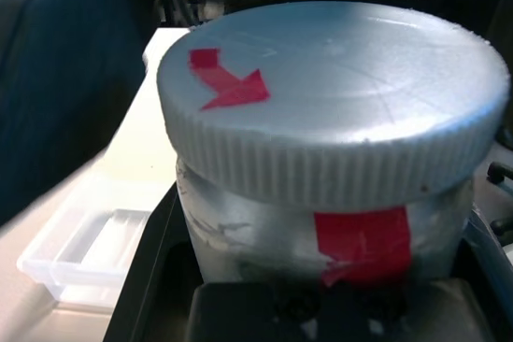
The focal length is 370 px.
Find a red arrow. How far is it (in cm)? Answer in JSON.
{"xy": [234, 91], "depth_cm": 6.0}
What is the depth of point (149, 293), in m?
0.071
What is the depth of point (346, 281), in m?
0.063
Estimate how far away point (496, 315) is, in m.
0.067
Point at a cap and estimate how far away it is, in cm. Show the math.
Location: (337, 106)
Opposite edges: (162, 106), (504, 106)
Span in the image = 504 - 162 = 342 px
Actual span: about 5.5 cm
Depth = focal length * actual span / span in the image = 370 * 5.5 / 342 = 6.0 cm
